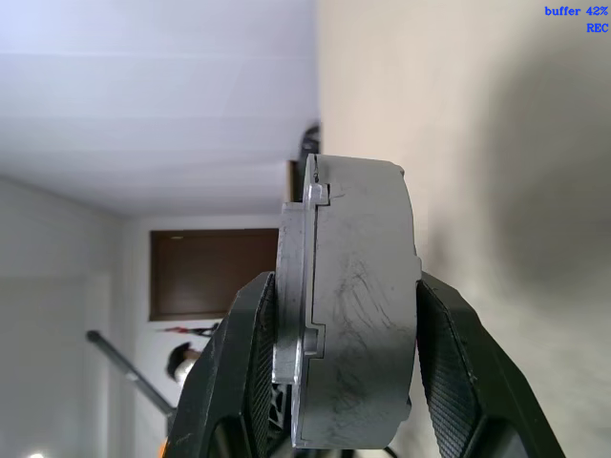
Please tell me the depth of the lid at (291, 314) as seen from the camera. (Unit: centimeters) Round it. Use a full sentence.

The estimated depth of the lid at (291, 314) from the camera is 9 cm.

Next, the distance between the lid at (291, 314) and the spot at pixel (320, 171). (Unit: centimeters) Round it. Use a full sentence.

The distance of the lid at (291, 314) from the spot at pixel (320, 171) is about 4 cm.

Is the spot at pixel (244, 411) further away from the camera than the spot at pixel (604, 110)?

No.

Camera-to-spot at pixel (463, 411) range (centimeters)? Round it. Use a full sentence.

The spot at pixel (463, 411) sits 7 cm from the camera.

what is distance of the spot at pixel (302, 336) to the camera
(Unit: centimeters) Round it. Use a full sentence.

Relative to the camera, the spot at pixel (302, 336) sits at a depth of 8 cm.

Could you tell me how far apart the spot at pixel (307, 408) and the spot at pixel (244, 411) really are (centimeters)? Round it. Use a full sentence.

From the spot at pixel (307, 408) to the spot at pixel (244, 411) it is 3 cm.

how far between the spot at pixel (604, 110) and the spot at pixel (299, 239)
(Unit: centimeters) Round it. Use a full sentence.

The spot at pixel (604, 110) and the spot at pixel (299, 239) are 9 cm apart.

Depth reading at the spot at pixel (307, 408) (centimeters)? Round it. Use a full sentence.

Measured from the camera, the spot at pixel (307, 408) is 8 cm away.

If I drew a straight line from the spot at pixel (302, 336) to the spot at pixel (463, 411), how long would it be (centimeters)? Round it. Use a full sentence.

distance from the spot at pixel (302, 336) to the spot at pixel (463, 411) is roughly 3 cm

